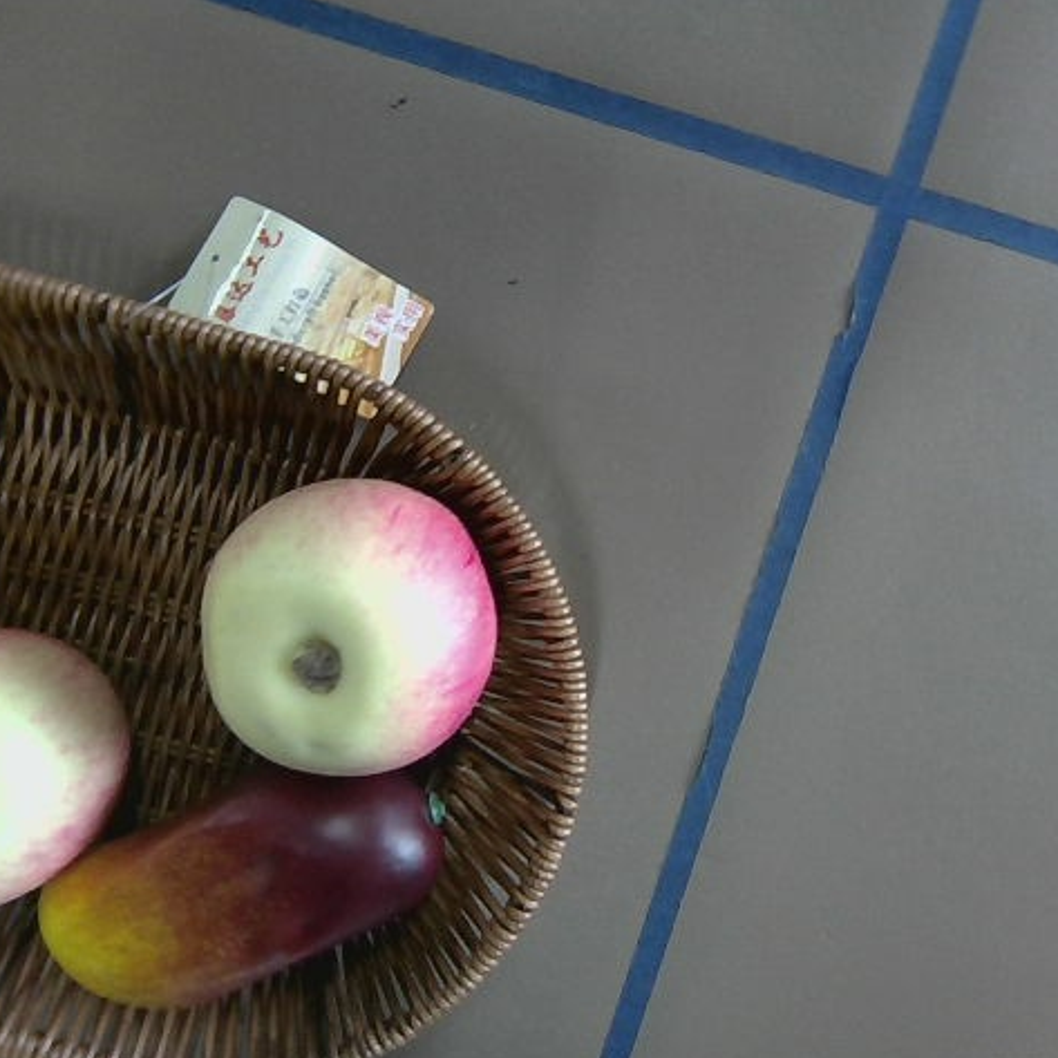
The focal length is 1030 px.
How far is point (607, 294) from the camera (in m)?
0.329
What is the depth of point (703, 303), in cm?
32.9
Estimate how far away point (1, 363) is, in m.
0.311
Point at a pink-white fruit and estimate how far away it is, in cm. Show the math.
Pixel: (347, 600)
Opposite edges: (202, 626), (495, 626)
Size in the image = 495 - 202 = 293 px
Physical size ≈ 7.6 cm
Depth = focal length * physical size / size in the image = 1030 * 7.6 / 293 = 26.7 cm
